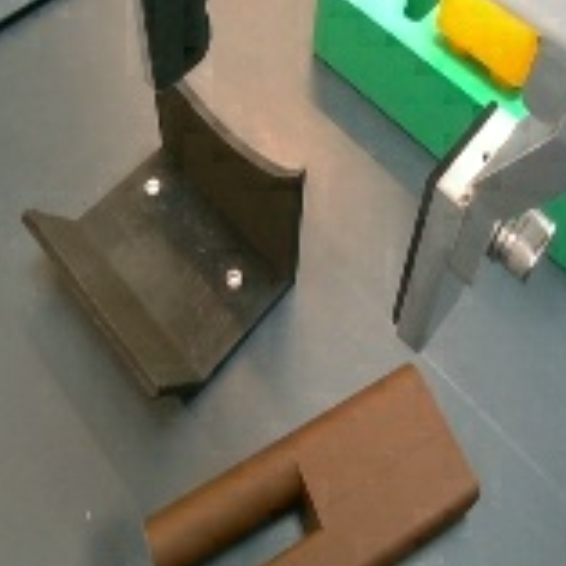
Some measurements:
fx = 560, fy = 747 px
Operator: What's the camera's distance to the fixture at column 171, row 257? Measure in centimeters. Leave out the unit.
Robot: 34.1
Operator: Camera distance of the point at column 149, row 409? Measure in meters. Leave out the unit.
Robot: 0.306
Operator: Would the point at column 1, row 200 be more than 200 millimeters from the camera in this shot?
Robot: yes
